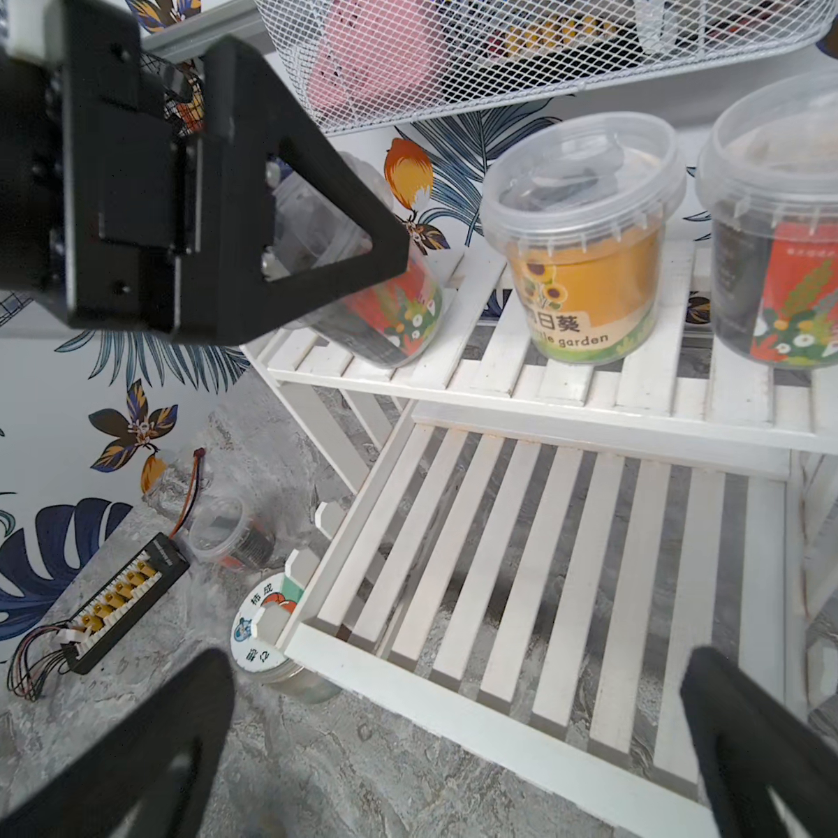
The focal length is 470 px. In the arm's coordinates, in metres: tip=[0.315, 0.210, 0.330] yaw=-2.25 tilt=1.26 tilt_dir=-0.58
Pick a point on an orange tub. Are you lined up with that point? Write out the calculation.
Orange tub: at (584, 291)
Going straight down, the gripper lands at: (569, 808)
Gap right in the image: about 0.043 m
Gap up in the image: about 0.113 m
Image right, in the arm's axes = (cos(yaw), sin(yaw)) = (cos(-2.25), sin(-2.25)) = (-0.628, -0.778)
Image up, in the arm's axes = (-sin(yaw), cos(yaw)) = (0.778, -0.628)
Move = gap right * image right + gap up * image up = 0.043 * (-0.628, -0.778) + 0.113 * (0.778, -0.628) = (0.061, -0.104) m
Goal = tip + move = (0.315, 0.210) + (0.061, -0.104) = (0.376, 0.106) m
Distance to move = sqrt(0.061^2 + (-0.104)^2) = 0.121 m
Lined up (within 0.02 m)? 0.121 >= 0.02, so no
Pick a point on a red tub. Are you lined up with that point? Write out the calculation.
Red tub: at (821, 291)
Going straight down, the gripper lands at: (569, 808)
Gap right in the image: about 0.109 m
Gap up in the image: about 0.092 m
Image right, in the arm's axes = (cos(yaw), sin(yaw)) = (cos(-2.25), sin(-2.25)) = (-0.628, -0.778)
Image up, in the arm's axes = (-sin(yaw), cos(yaw)) = (0.778, -0.628)
Move = gap right * image right + gap up * image up = 0.109 * (-0.628, -0.778) + 0.092 * (0.778, -0.628) = (0.003, -0.143) m
Goal = tip + move = (0.315, 0.210) + (0.003, -0.143) = (0.318, 0.067) m
Distance to move = sqrt(0.003^2 + (-0.143)^2) = 0.143 m
Lined up (within 0.02 m)? 0.143 >= 0.02, so no
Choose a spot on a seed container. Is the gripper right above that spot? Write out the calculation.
Seed container: at (395, 319)
Going straight down, the gripper lands at: (569, 808)
Gap right in the image: about -0.037 m
Gap up in the image: about 0.143 m
Image right, in the arm's axes = (cos(yaw), sin(yaw)) = (cos(-2.25), sin(-2.25)) = (-0.628, -0.778)
Image up, in the arm's axes = (-sin(yaw), cos(yaw)) = (0.778, -0.628)
Move = gap right * image right + gap up * image up = -0.037 * (-0.628, -0.778) + 0.143 * (0.778, -0.628) = (0.134, -0.061) m
Goal = tip + move = (0.315, 0.210) + (0.134, -0.061) = (0.449, 0.149) m
Distance to move = sqrt(0.134^2 + (-0.061)^2) = 0.147 m
Lined up (within 0.02 m)? 0.147 >= 0.02, so no
